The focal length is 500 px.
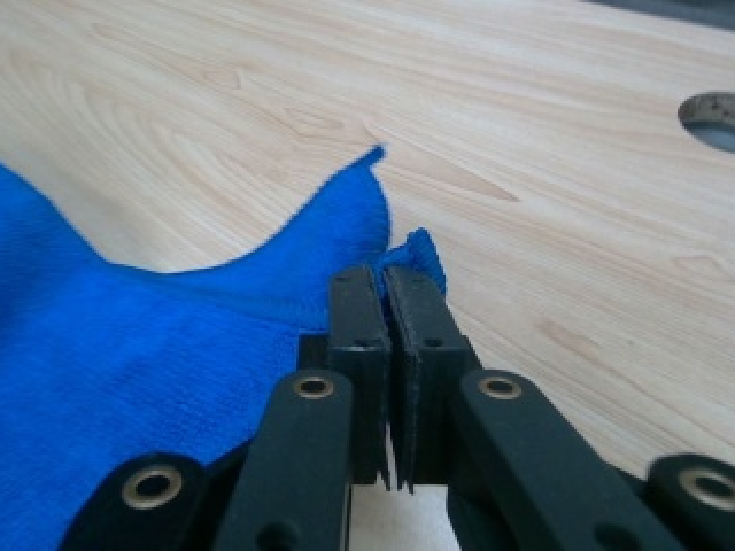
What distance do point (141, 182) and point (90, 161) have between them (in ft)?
0.123

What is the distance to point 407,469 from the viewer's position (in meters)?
0.079

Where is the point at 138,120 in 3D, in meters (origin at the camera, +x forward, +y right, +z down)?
(0.271, -0.128, -0.087)

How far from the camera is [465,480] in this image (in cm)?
6.9

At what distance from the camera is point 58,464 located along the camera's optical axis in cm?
13.6

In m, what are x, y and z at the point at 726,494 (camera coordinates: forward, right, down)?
(0.055, 0.038, 0.023)

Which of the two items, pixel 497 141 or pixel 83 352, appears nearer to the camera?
pixel 83 352

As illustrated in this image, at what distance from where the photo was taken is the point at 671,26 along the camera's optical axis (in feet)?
0.993

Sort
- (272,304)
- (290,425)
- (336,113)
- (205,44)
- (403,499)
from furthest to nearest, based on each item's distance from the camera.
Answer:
(205,44) → (336,113) → (272,304) → (403,499) → (290,425)

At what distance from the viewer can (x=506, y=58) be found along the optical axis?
0.953ft

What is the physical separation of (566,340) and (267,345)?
0.103 metres

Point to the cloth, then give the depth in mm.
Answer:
(21, 345), 164 mm

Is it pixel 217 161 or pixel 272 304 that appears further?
pixel 217 161

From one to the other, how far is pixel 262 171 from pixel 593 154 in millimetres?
155

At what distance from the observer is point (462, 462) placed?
7.1cm

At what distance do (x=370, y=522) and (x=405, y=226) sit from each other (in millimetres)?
117

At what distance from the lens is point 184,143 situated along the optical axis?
0.256 meters

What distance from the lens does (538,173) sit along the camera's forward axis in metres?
0.231
